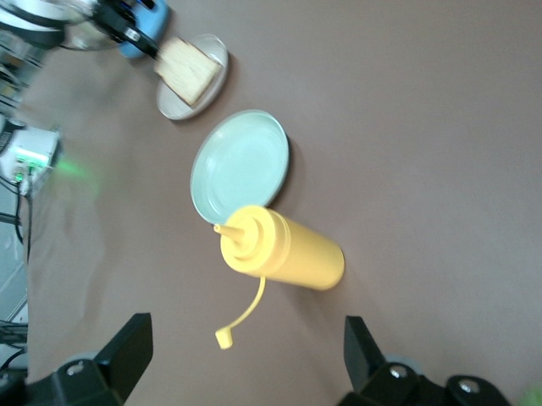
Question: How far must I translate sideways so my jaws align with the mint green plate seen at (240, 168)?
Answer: 41 millimeters left

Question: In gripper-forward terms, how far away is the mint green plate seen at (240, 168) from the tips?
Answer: approx. 396 millimeters

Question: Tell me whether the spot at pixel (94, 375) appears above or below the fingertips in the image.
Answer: below

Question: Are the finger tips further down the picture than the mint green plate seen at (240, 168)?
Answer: yes

